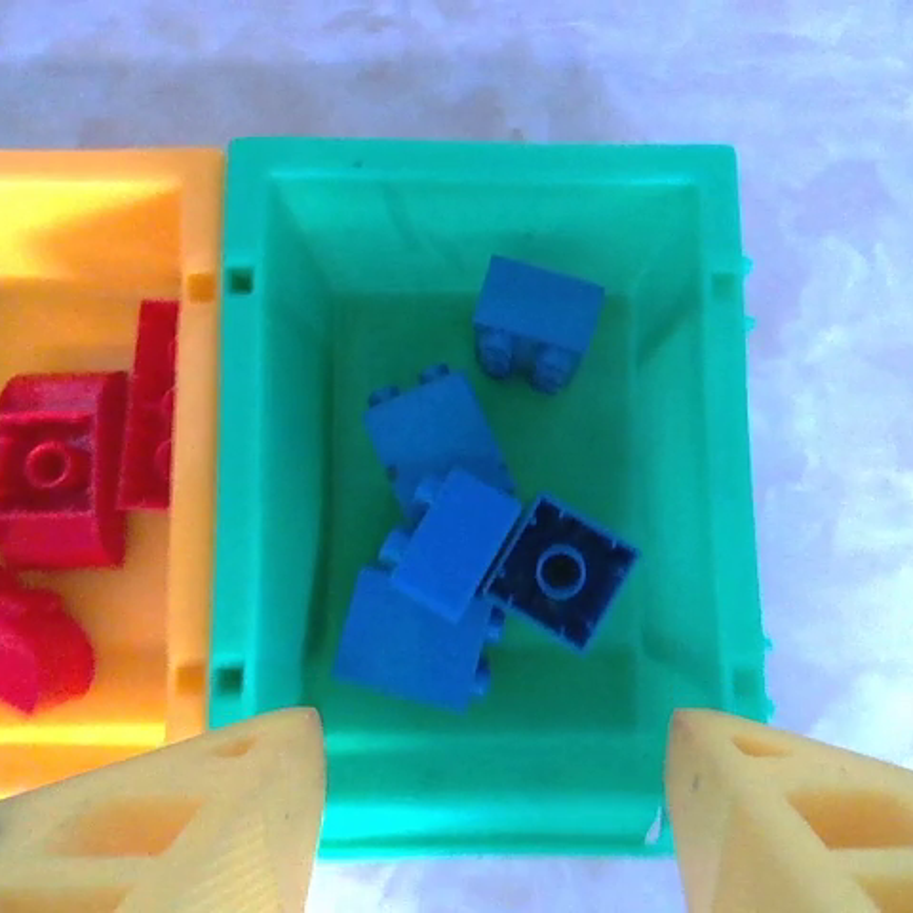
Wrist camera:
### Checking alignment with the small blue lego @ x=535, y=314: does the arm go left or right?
right

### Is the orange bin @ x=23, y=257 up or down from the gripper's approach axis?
up

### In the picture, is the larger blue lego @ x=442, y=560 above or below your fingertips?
above

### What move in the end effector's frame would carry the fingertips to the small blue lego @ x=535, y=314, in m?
right 0.012, up 0.021, forward 0.128

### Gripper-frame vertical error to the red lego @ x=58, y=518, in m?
down 0.037

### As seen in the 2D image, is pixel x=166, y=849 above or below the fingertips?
below

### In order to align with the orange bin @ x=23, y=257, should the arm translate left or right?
left

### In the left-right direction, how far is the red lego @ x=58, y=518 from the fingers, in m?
left 0.127

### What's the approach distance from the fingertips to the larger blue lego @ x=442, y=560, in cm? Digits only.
8.1

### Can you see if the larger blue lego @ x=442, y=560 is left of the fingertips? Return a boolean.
true

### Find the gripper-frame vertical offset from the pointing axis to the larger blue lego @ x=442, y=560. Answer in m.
down 0.025

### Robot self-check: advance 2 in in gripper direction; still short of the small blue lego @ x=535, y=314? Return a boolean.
true

